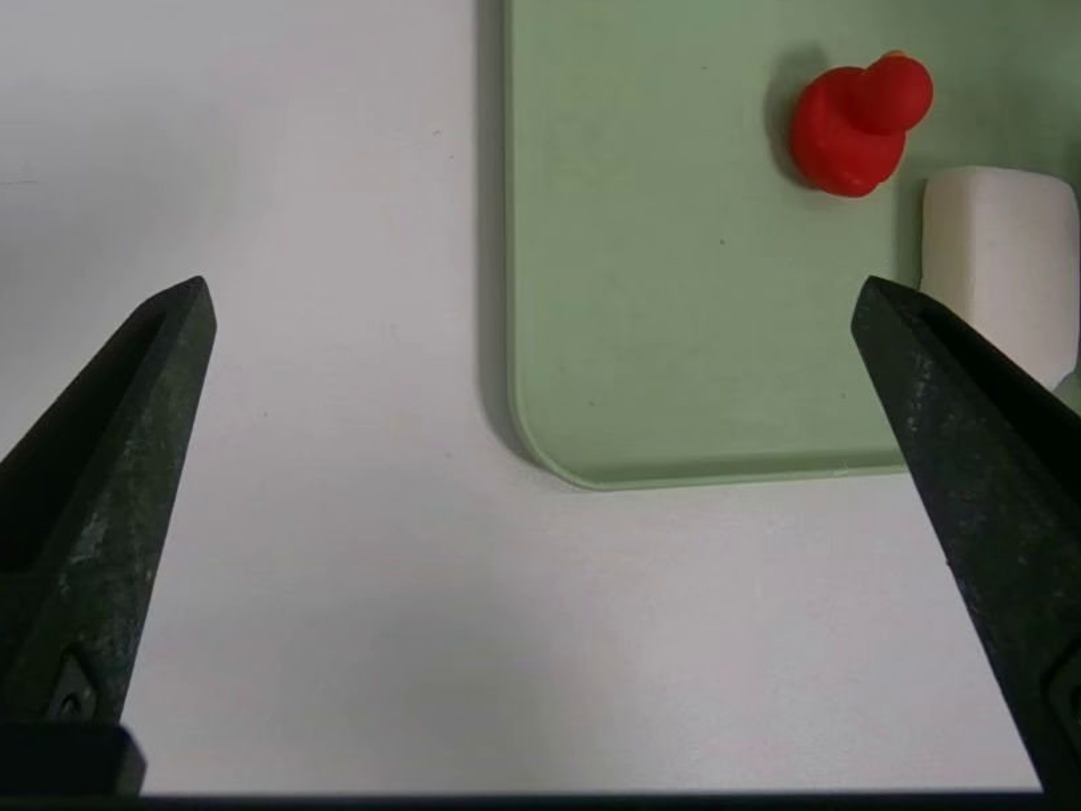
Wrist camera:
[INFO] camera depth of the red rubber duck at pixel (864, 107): 30.3 centimeters
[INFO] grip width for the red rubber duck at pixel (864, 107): 4.2 centimeters
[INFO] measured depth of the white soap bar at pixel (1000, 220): 32.3 centimeters
